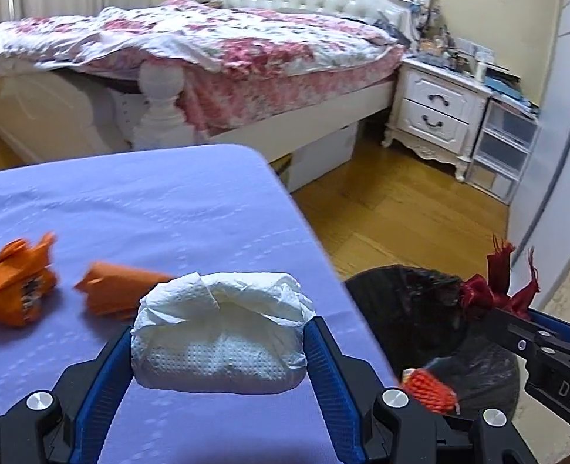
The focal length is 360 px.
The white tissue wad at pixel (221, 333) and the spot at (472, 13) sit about 245.7 centimetres from each other.
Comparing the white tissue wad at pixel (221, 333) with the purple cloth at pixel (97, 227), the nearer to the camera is the white tissue wad.
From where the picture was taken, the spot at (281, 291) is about 12.0 centimetres away.
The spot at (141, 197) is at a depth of 29.6 centimetres.
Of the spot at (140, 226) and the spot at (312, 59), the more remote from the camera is the spot at (312, 59).
